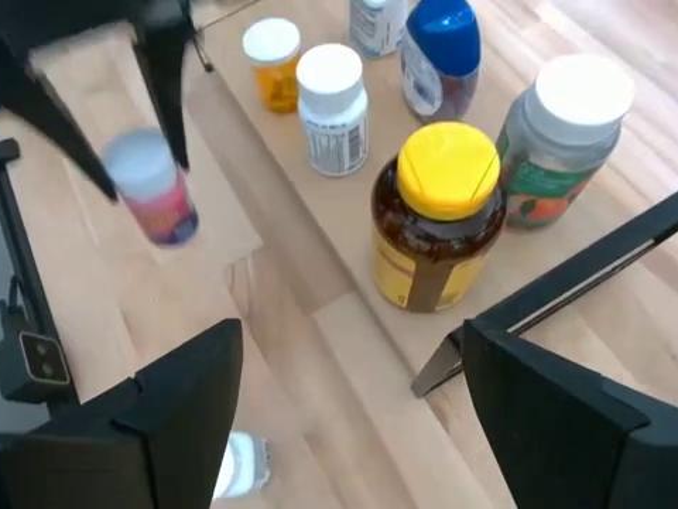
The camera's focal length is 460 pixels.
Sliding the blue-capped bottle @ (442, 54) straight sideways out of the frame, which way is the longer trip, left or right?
left

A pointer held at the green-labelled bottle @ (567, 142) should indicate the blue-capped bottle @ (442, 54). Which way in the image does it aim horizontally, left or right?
left

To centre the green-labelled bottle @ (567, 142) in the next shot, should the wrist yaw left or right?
right

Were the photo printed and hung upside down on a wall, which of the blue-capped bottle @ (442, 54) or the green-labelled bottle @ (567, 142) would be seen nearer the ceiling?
the green-labelled bottle

